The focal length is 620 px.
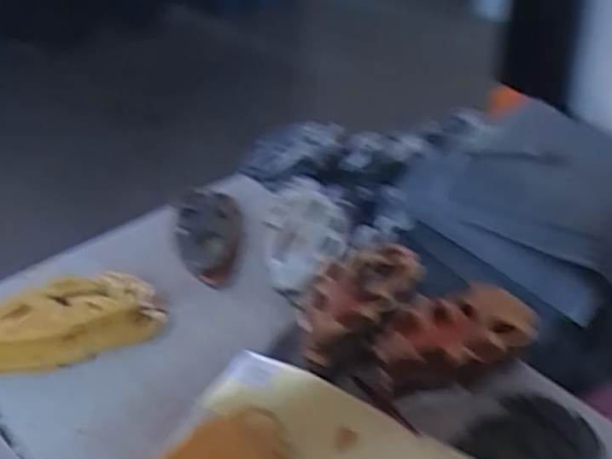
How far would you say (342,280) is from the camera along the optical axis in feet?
2.892

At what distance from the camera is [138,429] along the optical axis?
31.02 inches

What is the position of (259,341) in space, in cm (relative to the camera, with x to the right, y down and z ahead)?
(-7.0, 16.9, 93.1)

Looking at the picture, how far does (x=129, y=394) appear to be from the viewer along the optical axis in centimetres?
84.4

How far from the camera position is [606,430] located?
77.4cm

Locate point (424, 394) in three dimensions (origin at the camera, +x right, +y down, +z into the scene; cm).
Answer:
(15.6, 21.7, 80.3)

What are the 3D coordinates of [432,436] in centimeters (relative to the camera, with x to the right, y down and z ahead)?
(15.9, 26.1, 76.9)

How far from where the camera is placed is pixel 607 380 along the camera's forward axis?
1.359 meters

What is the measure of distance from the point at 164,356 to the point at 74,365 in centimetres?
12.2

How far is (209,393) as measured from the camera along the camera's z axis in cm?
82.4

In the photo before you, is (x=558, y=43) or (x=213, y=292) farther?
(x=213, y=292)

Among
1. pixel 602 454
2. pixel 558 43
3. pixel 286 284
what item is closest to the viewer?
pixel 558 43

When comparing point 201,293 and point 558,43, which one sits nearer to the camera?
point 558,43

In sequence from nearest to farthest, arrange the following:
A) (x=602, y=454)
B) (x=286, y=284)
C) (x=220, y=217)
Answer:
(x=602, y=454), (x=286, y=284), (x=220, y=217)

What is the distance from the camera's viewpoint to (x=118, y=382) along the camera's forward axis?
866mm

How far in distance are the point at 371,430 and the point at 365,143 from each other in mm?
1610

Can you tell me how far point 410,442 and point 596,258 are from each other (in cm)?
74.0

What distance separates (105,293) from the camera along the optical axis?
897 millimetres

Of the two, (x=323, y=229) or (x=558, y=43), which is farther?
(x=323, y=229)

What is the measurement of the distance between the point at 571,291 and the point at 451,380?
2.176ft

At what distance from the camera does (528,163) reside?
58.20 inches

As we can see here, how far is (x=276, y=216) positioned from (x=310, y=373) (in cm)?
35.8

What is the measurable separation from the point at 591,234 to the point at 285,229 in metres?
0.674
